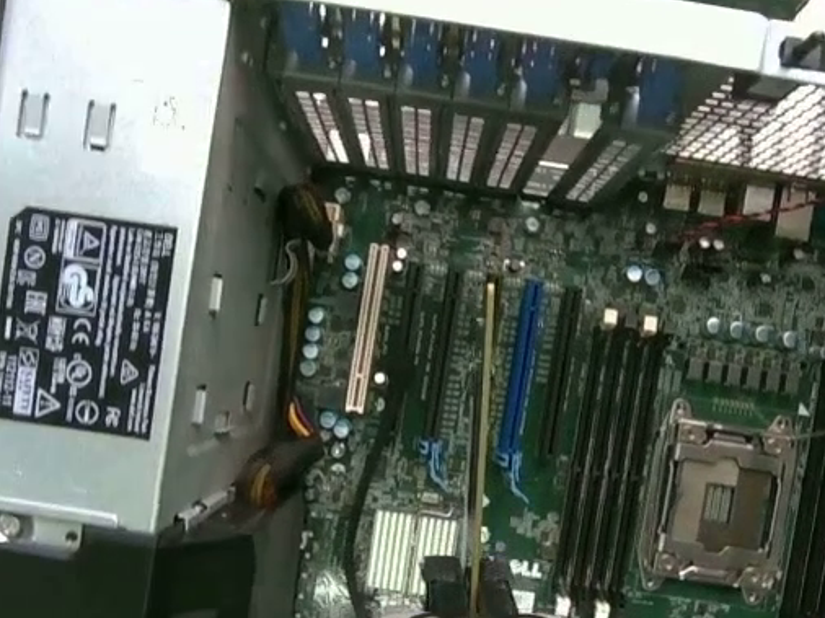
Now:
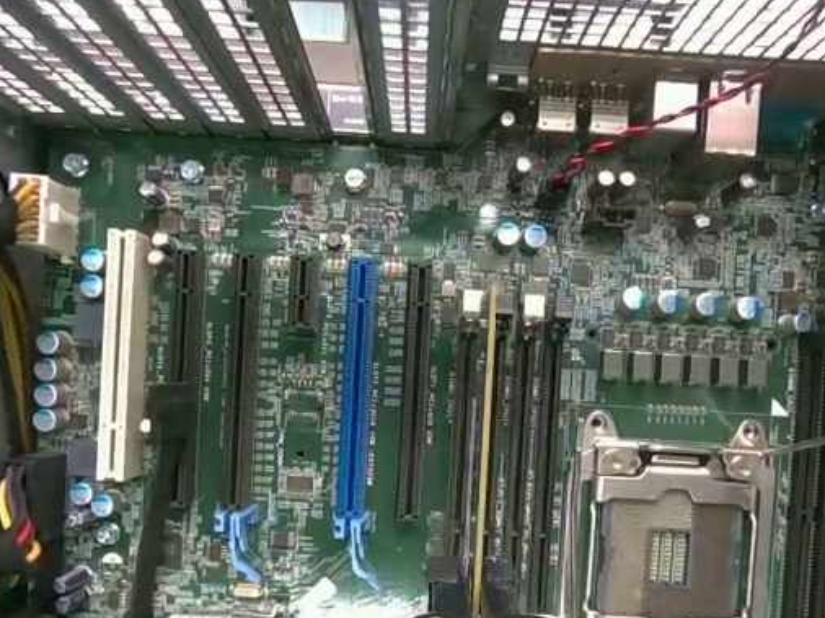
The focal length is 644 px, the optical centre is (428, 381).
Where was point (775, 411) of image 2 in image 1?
[800, 411]
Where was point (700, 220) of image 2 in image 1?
[764, 278]
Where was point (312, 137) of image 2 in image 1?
[506, 194]
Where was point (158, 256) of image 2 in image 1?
[400, 265]
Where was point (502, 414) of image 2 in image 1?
[616, 395]
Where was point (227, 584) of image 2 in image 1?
[416, 493]
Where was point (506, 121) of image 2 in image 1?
[641, 198]
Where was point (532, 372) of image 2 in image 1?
[639, 368]
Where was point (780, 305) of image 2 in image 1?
[811, 339]
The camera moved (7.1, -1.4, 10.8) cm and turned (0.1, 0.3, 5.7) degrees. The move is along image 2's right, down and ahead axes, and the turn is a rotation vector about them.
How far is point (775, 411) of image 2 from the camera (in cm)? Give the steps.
Same point in image 1: (800, 411)
Lens distortion: small
With the camera's turn undone = (800, 411) rotated by (-0.1, -0.3, -5.7) degrees = (797, 375)
Disparity in y = 375 − 411 = -36 px
Pixels from centre = 375 − 381 = -6 px
Depth = (focal length × move down − pixels from centre × move ahead) ÷ disparity = (644 × (-1.4) − (-6) × 10.8) ÷ (-36) = (-901.6 − (-64.8)) ÷ (-36) = -836.8 ÷ (-36) = 23.2 cm
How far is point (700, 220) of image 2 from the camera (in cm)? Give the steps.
Same point in image 1: (764, 278)
Lens distortion: small
With the camera's turn undone = (764, 278) rotated by (-0.1, -0.3, -5.7) degrees = (748, 247)
Disparity in x = 748 − 700 = 48 px
Pixels from centre = 748 − 428 = 320 px
Depth = (focal length × move right − pixels from centre × move ahead) ÷ disparity = (644 × 7.1 − 320 × 10.8) ÷ 48 = (4572.4 − 3456) ÷ 48 = 1116.4 ÷ 48 = 23.3 cm
